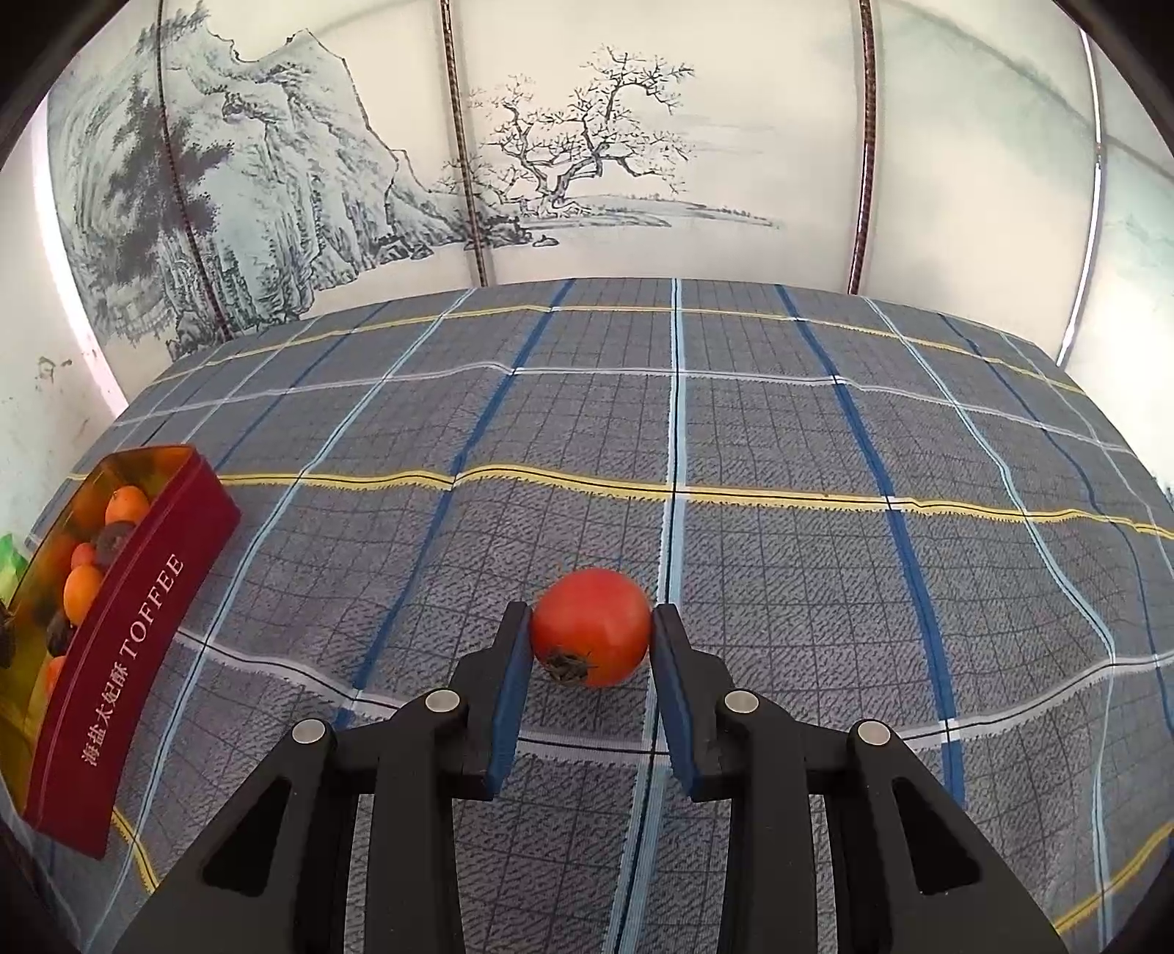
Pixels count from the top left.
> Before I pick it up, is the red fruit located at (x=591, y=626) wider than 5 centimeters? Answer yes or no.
No.
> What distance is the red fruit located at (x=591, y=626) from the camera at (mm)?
Roughly 104 millimeters.
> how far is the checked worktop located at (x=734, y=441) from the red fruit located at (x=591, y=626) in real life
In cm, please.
Roughly 14.7 centimeters.
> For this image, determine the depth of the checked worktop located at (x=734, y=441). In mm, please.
Roughly 218 millimeters.
